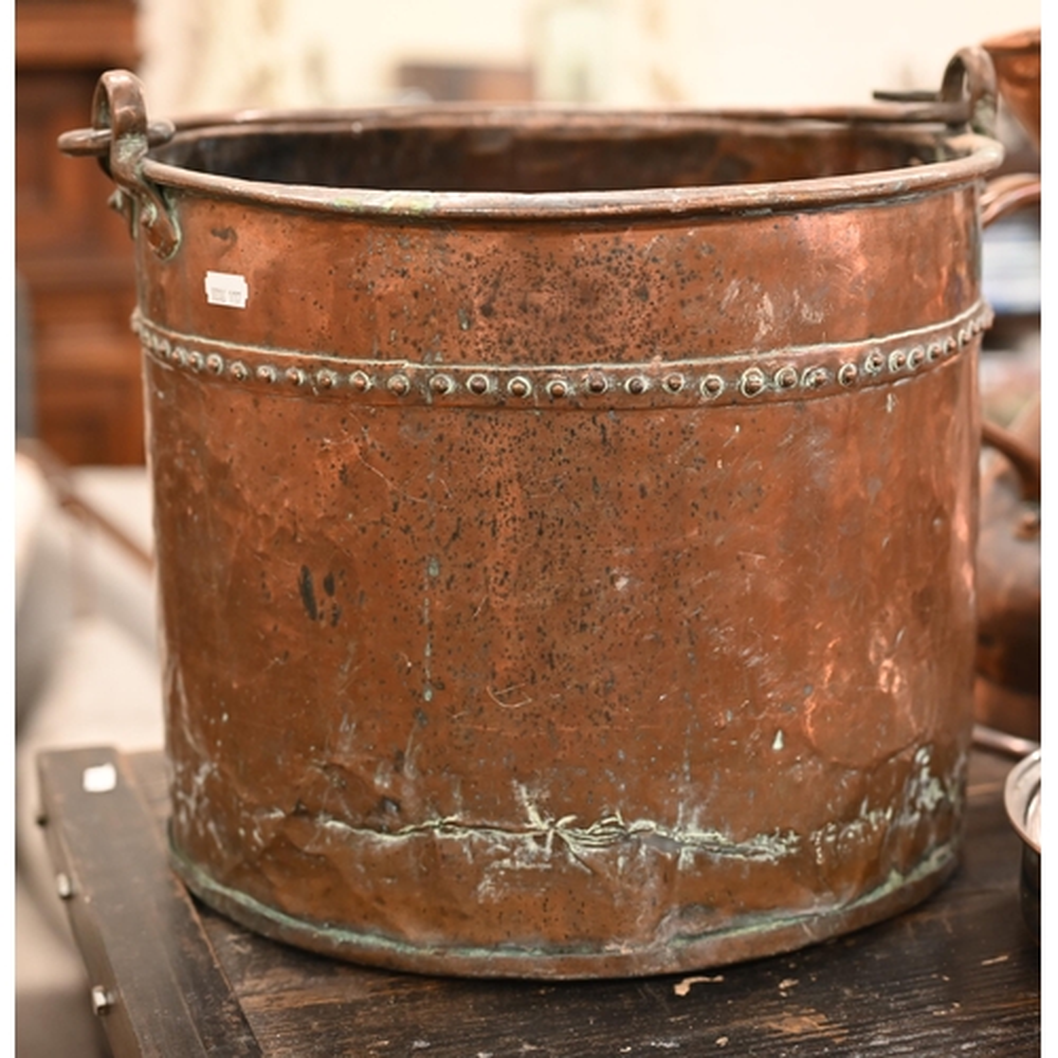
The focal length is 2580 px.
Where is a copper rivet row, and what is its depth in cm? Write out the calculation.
Location: (589, 381)
Endpoints: (144, 343), (982, 324)
Apparent size = √((982 − 144)² + (343 − 324)²) = 838 px
Physical size ≈ 38.7 cm
Distance from the camera = focal length × physical size ÷ apparent size = 2580 × 38.7 ÷ 838 = 119.1 cm
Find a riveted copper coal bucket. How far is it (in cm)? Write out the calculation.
Location: (559, 521)
Endpoints: (502, 115), (629, 972)
Apparent size = √((629 − 502)² + (972 − 115)²) = 866 px
Physical size ≈ 41.1 cm
Distance from the camera = focal length × physical size ÷ apparent size = 2580 × 41.1 ÷ 866 = 122.4 cm
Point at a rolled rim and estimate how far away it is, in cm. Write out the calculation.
Location: (576, 199)
Endpoints: (144, 168), (995, 168)
Apparent size = 995 − 144 = 851 px
Physical size ≈ 38.6 cm
Distance from the camera = focal length × physical size ÷ apparent size = 2580 × 38.6 ÷ 851 = 117.0 cm
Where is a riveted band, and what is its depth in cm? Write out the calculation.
Location: (572, 379)
Endpoints: (147, 354), (984, 329)
Apparent size = √((984 − 147)² + (354 − 329)²) = 837 px
Physical size ≈ 38.6 cm
Distance from the camera = focal length × physical size ÷ apparent size = 2580 × 38.6 ÷ 837 = 119.0 cm
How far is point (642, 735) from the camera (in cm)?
121.5
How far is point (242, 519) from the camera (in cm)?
124.3
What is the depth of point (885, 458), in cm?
123.8
